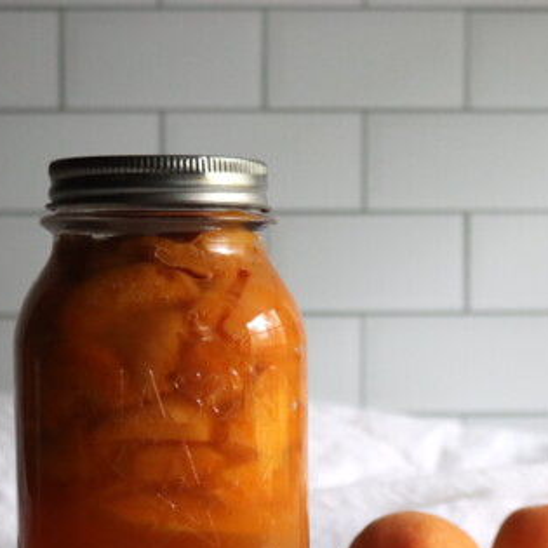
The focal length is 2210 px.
estimated depth of the silver metal jar lid @ (159, 181) (inches) = 27
length of the silver metal jar lid @ (159, 181) (inches) = 3
the glass mason jar @ (162, 444) depth (inches) = 27
